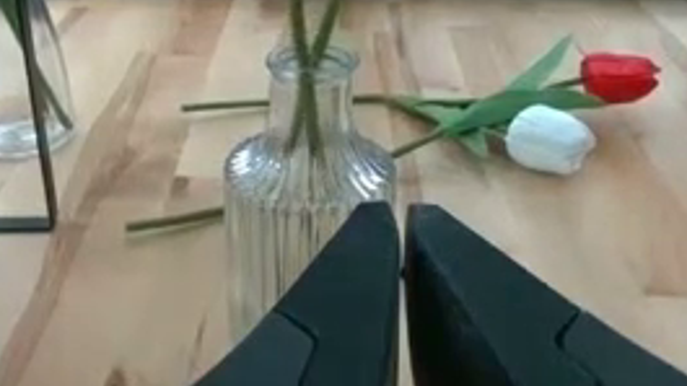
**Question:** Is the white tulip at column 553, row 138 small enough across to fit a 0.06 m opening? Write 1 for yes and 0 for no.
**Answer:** 1

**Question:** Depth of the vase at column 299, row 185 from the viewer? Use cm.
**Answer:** 26.0 cm

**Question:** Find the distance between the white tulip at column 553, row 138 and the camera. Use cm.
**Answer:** 43.3 cm

